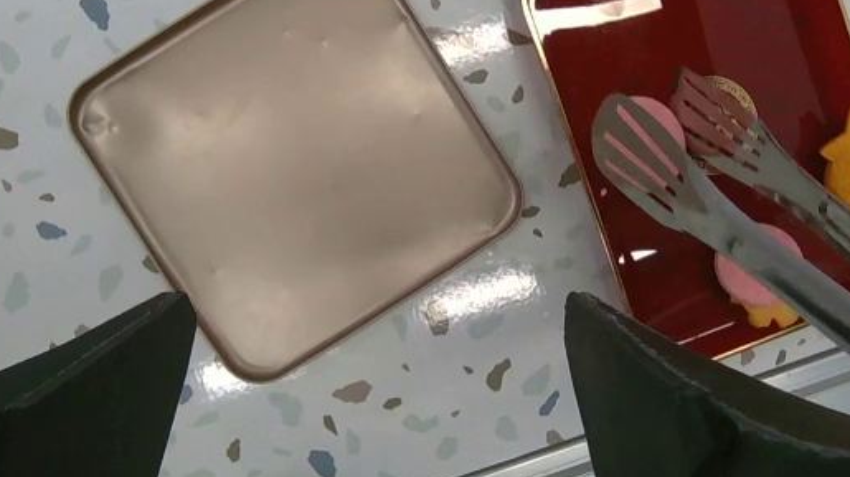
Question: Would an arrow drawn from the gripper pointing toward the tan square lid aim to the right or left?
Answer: Left.

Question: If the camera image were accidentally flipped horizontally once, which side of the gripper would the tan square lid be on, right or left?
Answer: Right.

